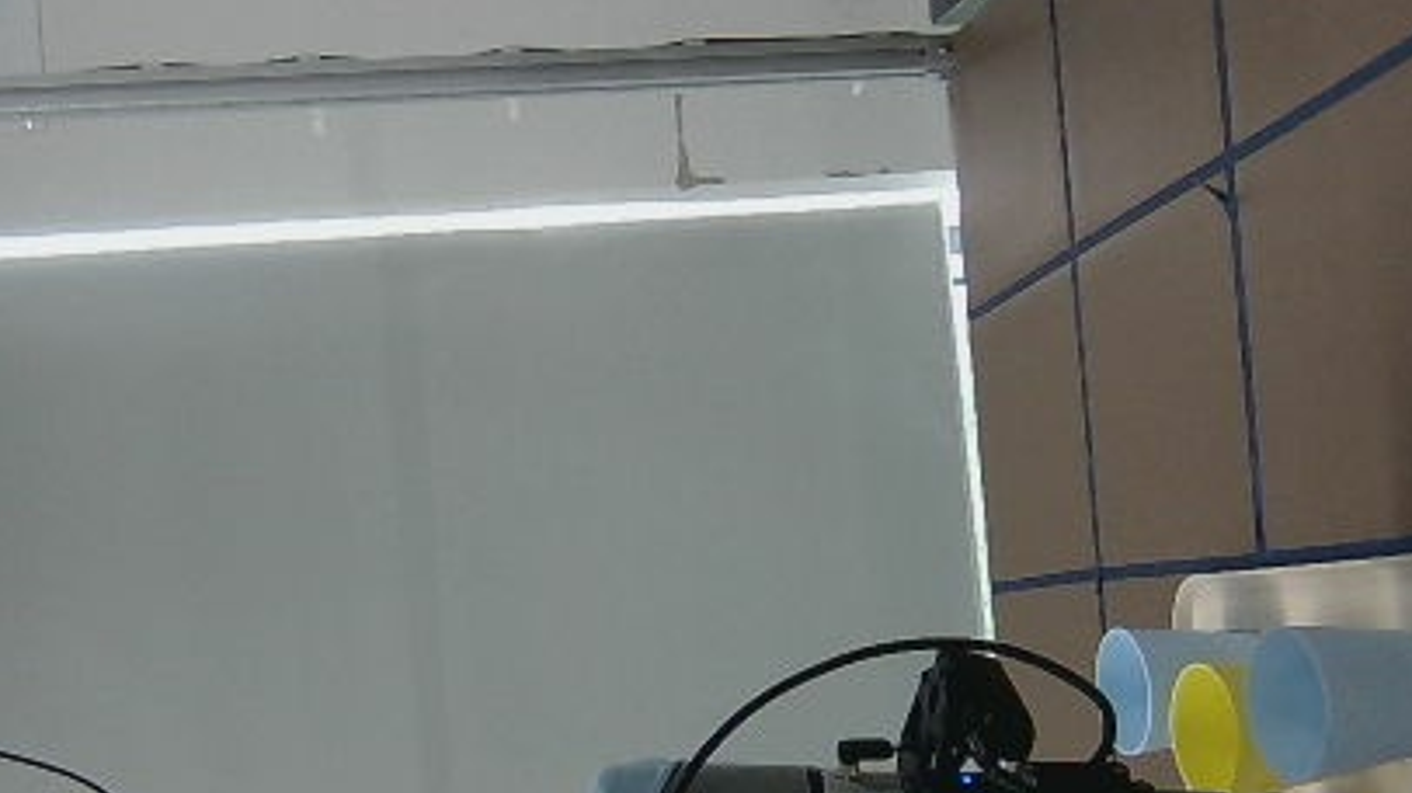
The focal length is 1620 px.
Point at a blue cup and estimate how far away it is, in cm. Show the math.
Position in the image: (1344, 700)
Opposite edges: (1361, 631), (1361, 766)
Size in pixels = 766 - 631 = 135 px
Real size ≈ 6.4 cm
Distance from the camera = focal length * real size / size in pixels = 1620 * 6.4 / 135 = 76.8 cm
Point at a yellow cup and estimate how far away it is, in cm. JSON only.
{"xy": [1212, 735], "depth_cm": 87.4}
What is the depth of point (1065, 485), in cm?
123.5
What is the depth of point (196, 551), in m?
2.458
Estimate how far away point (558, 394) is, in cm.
249.9
